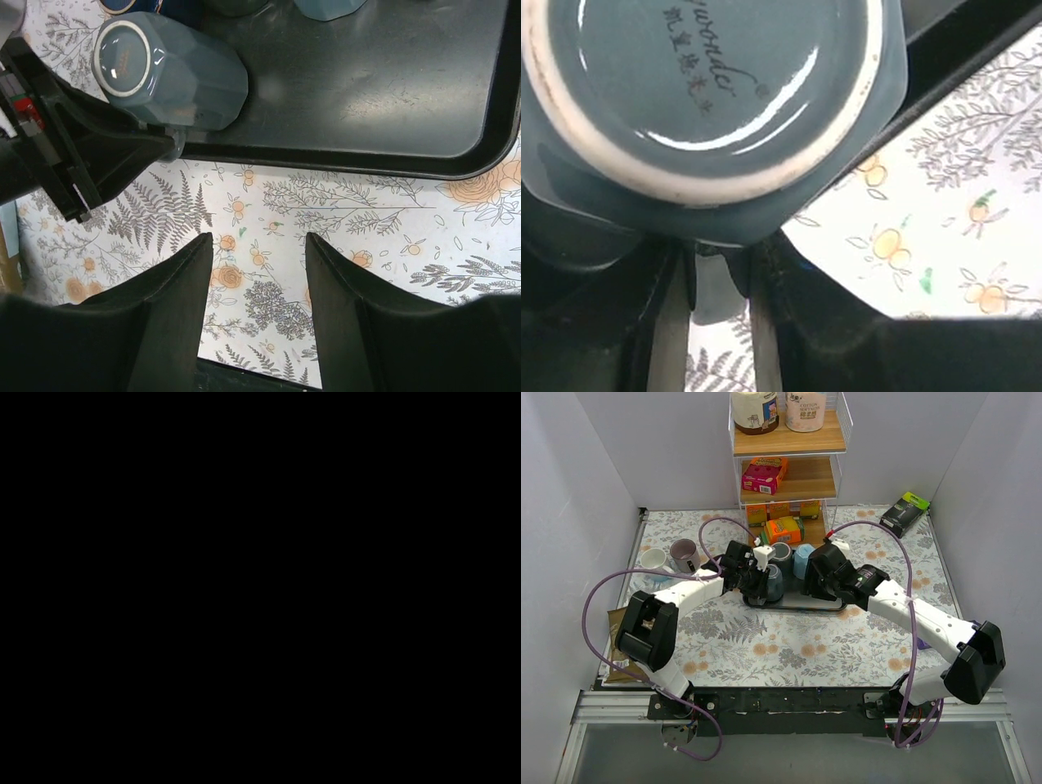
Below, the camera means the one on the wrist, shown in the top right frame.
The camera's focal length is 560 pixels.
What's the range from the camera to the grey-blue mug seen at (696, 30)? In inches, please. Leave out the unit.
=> 2.8
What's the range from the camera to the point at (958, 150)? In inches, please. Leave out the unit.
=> 9.1
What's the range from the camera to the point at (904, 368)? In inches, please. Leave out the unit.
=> 1.3
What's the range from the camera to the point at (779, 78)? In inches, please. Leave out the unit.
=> 3.0
